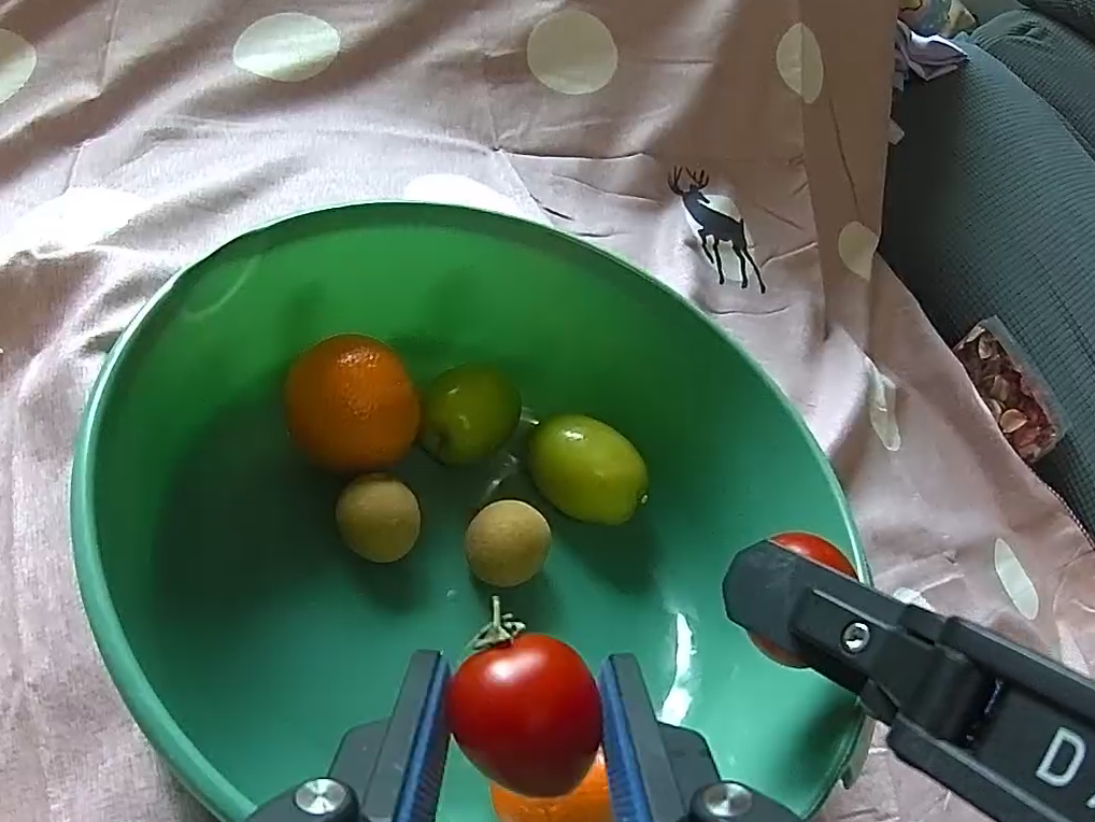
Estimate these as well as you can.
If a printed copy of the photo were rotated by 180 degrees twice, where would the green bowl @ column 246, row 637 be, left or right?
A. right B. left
B
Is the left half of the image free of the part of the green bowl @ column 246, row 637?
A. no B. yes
A
